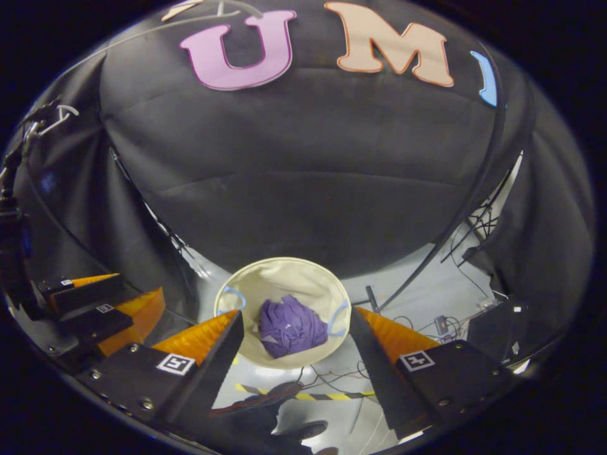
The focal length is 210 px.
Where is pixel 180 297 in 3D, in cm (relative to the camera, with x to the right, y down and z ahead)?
(-56.5, 36.4, 75.6)

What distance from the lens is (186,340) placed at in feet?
0.290

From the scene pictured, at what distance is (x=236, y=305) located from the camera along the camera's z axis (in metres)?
0.567

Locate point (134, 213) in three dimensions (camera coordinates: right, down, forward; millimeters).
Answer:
(-570, -58, 505)

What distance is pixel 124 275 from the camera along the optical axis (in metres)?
0.479

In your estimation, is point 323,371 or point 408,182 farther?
point 323,371

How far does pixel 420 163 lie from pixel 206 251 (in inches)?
33.71

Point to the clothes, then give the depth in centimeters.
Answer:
(291,328), 75.8 centimeters

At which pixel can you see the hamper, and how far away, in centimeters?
(281, 272), 62.7 centimeters

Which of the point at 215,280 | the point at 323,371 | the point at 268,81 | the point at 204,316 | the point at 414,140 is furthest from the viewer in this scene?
the point at 215,280

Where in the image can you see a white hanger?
[63,116]

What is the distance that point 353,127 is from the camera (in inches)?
17.64

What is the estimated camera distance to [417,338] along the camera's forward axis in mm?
90

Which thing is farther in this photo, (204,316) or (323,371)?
(204,316)

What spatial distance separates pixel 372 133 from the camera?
0.456 meters

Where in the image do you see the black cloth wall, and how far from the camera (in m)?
(300, 170), 0.535 m

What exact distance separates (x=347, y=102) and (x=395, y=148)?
0.637ft

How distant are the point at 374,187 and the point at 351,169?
98 millimetres

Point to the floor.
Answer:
(414, 284)

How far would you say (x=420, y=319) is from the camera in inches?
31.71

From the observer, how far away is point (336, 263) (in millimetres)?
871

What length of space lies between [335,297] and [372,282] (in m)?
0.450
